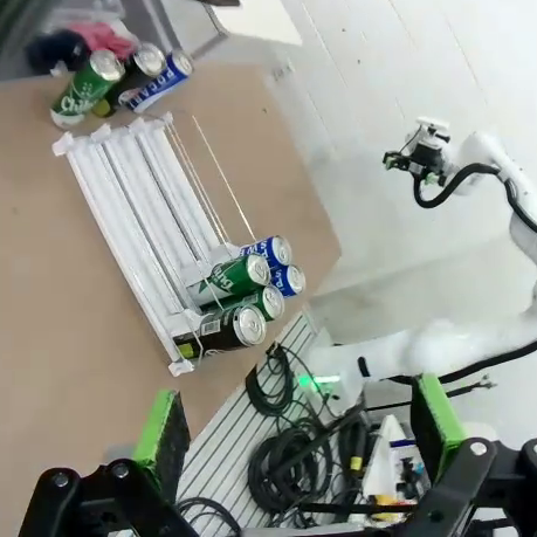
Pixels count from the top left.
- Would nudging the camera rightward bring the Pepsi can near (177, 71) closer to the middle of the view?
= no
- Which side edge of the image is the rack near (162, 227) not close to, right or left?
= right
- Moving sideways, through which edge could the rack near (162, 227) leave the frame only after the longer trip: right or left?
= right
